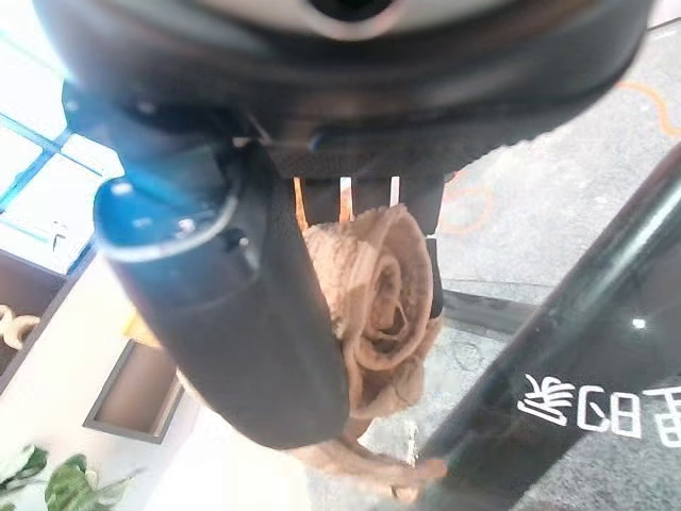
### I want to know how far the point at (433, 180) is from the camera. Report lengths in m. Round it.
I'd estimate 0.10 meters.

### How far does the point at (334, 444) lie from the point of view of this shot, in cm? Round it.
Its depth is about 9 centimeters.

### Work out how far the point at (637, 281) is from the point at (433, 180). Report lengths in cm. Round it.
Roughly 14 centimeters in a straight line.

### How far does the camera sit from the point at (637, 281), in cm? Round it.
Around 16 centimeters.

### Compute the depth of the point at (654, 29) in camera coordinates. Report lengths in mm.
Around 591 millimeters.

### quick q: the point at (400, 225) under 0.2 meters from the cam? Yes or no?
Yes

